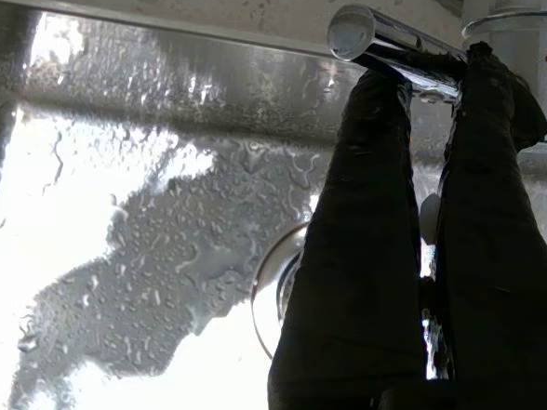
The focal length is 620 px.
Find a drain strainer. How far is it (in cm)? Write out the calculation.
Pixel: (281, 261)
Edge pixels: (259, 339), (287, 231)
Apparent size = √((287 - 259)² + (339 - 231)²) = 112 px
True size ≈ 7.3 cm
Distance from the camera = focal length · true size / apparent size = 620 · 7.3 / 112 = 40.4 cm
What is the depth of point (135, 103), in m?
0.374
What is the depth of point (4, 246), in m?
0.383
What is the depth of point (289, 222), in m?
0.414
